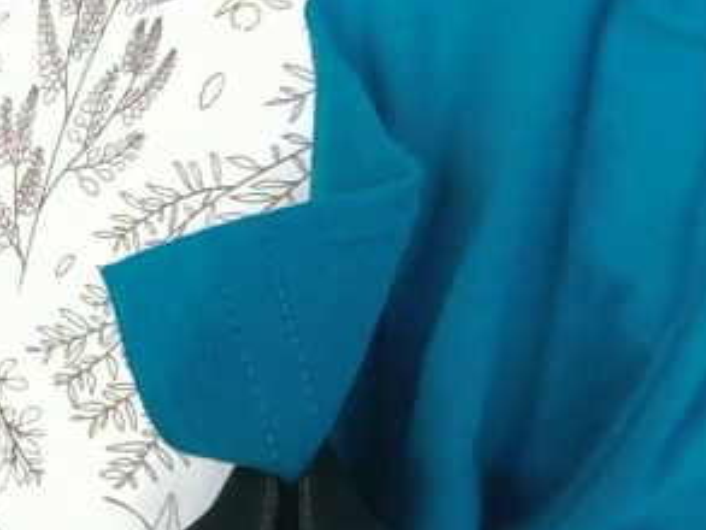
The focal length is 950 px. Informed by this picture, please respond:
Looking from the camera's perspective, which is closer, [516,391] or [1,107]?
[516,391]

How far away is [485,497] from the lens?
0.17 meters

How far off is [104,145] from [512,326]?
0.301 feet

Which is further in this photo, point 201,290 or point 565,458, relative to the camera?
point 565,458

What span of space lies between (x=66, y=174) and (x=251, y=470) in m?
0.10

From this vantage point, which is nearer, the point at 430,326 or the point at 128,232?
the point at 430,326

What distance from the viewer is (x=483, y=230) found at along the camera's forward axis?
169 millimetres

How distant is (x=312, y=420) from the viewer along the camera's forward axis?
4.69 inches

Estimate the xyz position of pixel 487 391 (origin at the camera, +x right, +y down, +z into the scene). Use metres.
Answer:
(0.023, 0.022, 0.166)

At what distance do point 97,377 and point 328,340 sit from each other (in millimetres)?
85

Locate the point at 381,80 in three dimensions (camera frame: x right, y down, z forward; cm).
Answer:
(0.5, -3.4, 18.0)

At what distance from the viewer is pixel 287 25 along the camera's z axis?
0.630 feet

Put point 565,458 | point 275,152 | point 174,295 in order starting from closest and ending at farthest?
point 174,295
point 565,458
point 275,152

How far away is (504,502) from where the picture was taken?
0.17 metres

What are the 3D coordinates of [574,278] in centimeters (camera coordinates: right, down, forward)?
(3.9, 0.3, 17.0)

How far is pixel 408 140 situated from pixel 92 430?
8.5 cm

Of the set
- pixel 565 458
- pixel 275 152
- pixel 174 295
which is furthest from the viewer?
pixel 275 152

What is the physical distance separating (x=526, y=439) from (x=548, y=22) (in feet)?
0.24

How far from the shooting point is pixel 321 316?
12.2cm

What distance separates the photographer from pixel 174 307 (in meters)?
0.12

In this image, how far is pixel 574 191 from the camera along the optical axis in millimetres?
173

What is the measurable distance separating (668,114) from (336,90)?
0.06 meters

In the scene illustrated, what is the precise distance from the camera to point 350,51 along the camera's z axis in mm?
181
